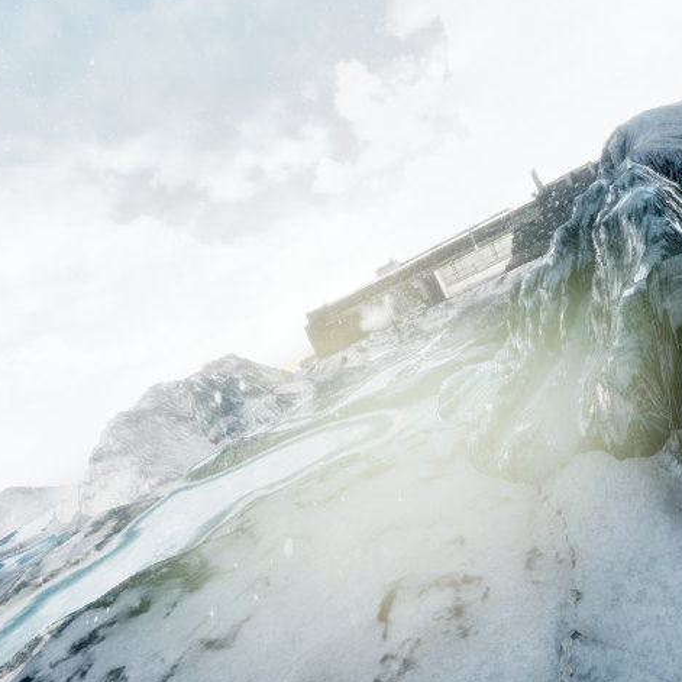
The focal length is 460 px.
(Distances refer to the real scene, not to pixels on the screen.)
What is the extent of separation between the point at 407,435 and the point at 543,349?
584 centimetres

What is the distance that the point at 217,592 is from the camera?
32.8ft

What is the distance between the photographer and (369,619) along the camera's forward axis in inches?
262

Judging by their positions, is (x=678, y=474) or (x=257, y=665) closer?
(x=678, y=474)

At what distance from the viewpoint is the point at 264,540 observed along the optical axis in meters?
11.9

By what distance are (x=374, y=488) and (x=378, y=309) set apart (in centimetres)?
3347

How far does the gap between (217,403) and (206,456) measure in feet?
18.4

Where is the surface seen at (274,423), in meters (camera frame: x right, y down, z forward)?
(-4.19, 5.29, 29.11)

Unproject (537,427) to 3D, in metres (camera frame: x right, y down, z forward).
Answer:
(3.56, 1.59, 8.23)

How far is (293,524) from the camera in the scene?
1187 centimetres

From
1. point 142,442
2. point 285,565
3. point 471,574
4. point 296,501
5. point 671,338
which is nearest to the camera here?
point 671,338

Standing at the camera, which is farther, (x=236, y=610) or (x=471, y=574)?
(x=236, y=610)

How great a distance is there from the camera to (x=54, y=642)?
10.6 metres

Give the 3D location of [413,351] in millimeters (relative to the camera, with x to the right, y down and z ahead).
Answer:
(4747, 747, 30201)

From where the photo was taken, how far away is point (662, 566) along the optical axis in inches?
187

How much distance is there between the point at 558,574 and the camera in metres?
5.73

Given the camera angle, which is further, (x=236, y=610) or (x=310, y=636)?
(x=236, y=610)

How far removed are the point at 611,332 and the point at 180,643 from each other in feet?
30.7

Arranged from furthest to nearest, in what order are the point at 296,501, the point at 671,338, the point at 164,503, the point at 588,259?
the point at 164,503
the point at 296,501
the point at 588,259
the point at 671,338

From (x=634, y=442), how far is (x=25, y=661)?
13514 mm

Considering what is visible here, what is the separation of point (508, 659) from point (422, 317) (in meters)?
34.9

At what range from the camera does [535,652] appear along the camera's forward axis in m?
4.87

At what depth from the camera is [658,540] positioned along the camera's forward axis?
5.14 meters
